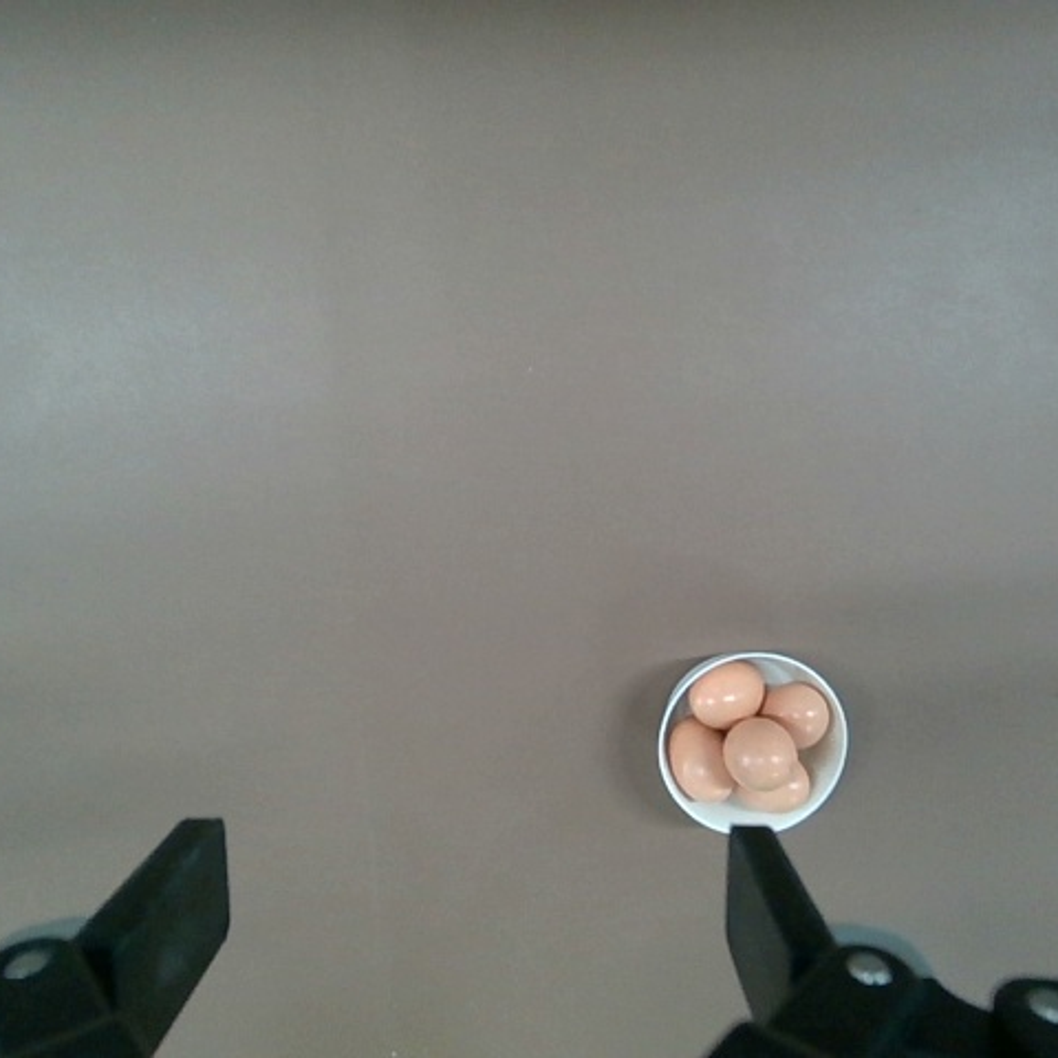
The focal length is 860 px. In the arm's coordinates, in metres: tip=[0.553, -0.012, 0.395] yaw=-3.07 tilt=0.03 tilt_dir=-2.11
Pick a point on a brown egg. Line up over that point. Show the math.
Brown egg: pixel (695, 748)
Spot straight below the gripper: (508, 569)
Error right in the image ≈ 0.114 m
Error up in the image ≈ -0.109 m
Image right, in the arm's axes = (cos(yaw), sin(yaw)) = (cos(-3.07), sin(-3.07)) = (-0.997, -0.072)
Image up, in the arm's axes = (-sin(yaw), cos(yaw)) = (0.072, -0.997)
Move = error right × image right + error up × image up = 0.114 × (-0.997, -0.072) + (-0.109) × (0.072, -0.997) = (-0.122, 0.100) m
New position = tip + move = (0.553, -0.012) + (-0.122, 0.100) = (0.431, 0.088) m
Distance to move = √((-0.122)² + 0.100²) = 0.158 m
Lined up already (within 0.02 m)? 0.158 ≥ 0.02, so no
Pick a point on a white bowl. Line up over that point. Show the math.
White bowl: pixel (827, 754)
Spot straight below the gripper: (508, 569)
Error right in the image ≈ 0.202 m
Error up in the image ≈ -0.121 m
Image right, in the arm's axes = (cos(yaw), sin(yaw)) = (cos(-3.07), sin(-3.07)) = (-0.997, -0.072)
Image up, in the arm's axes = (-sin(yaw), cos(yaw)) = (0.072, -0.997)
Move = error right × image right + error up × image up = 0.202 × (-0.997, -0.072) + (-0.121) × (0.072, -0.997) = (-0.210, 0.106) m
New position = tip + move = (0.553, -0.012) + (-0.210, 0.106) = (0.343, 0.094) m
Distance to move = √((-0.210)² + 0.106²) = 0.235 m
Lined up already (within 0.02 m)? 0.235 ≥ 0.02, so no
